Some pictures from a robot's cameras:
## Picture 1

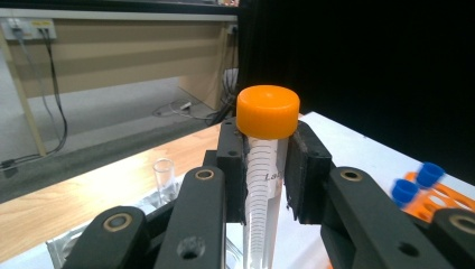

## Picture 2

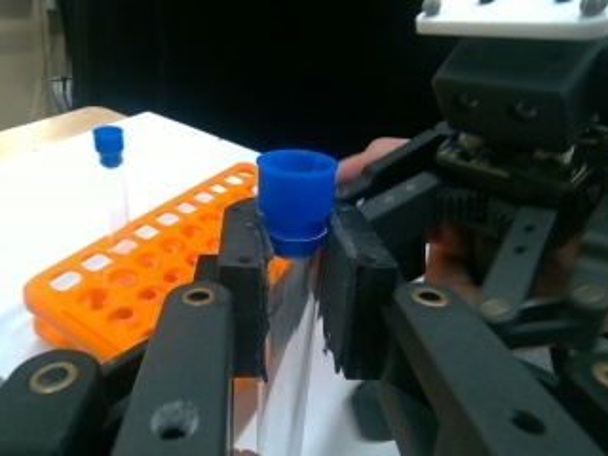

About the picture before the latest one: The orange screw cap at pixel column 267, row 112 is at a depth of 9 cm.
